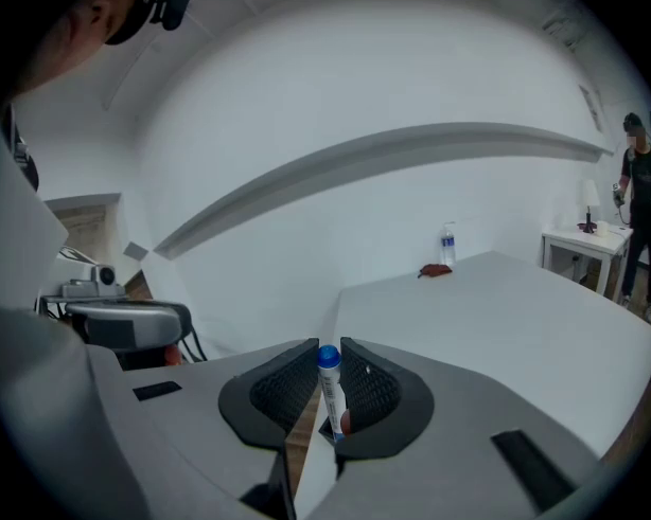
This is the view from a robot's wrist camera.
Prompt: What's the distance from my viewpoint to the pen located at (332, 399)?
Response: 0.101m

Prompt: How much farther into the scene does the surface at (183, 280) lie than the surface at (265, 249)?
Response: 0.177m

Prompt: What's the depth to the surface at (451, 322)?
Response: 0.374m

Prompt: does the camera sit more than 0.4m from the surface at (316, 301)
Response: yes

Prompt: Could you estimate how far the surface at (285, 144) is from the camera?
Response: 0.563m

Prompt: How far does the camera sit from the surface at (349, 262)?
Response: 0.796m

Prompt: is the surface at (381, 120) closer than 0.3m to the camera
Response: no

